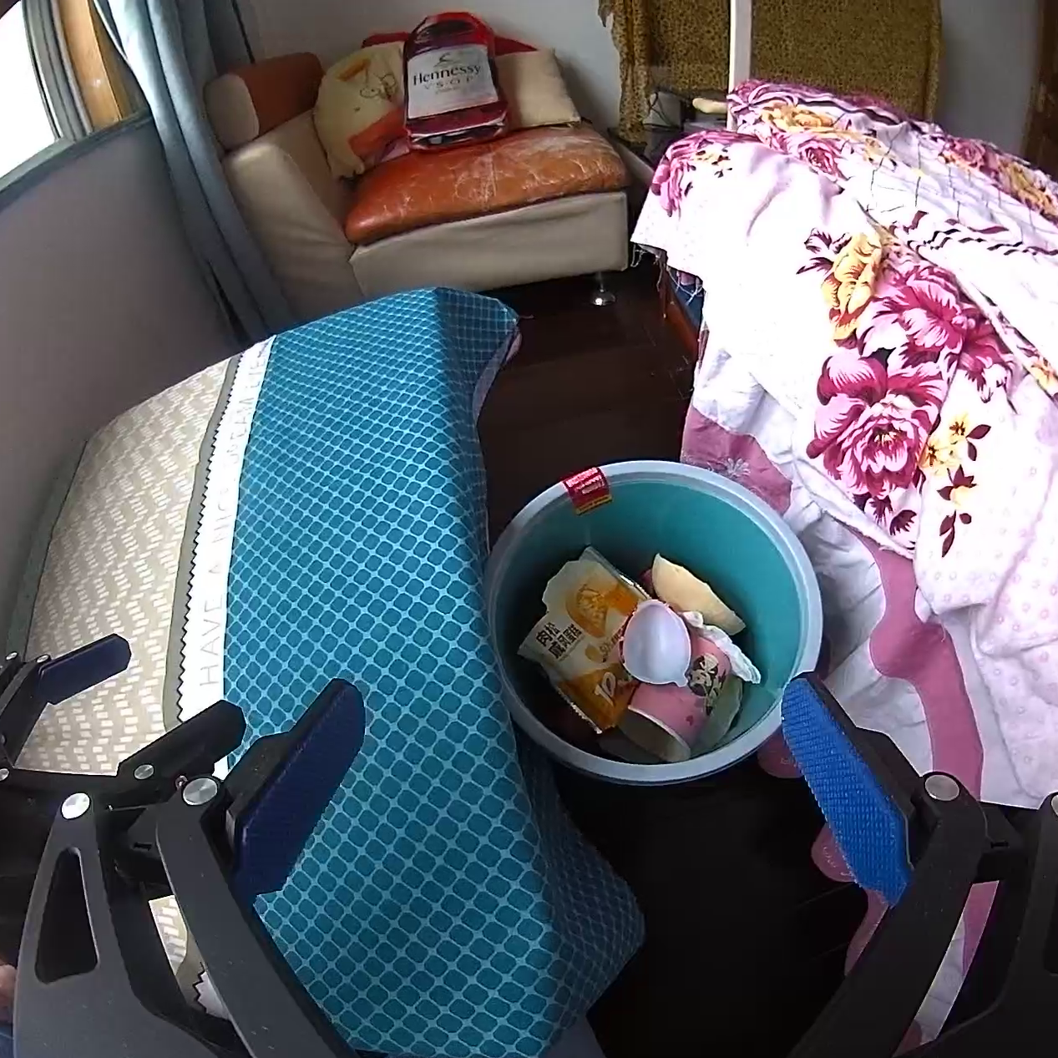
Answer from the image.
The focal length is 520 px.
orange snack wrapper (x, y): 583,635
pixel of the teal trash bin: 783,602
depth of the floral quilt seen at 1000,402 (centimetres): 23.4
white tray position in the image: not visible
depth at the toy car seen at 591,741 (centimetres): not in this picture
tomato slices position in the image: no tomato slices visible
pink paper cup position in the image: 679,711
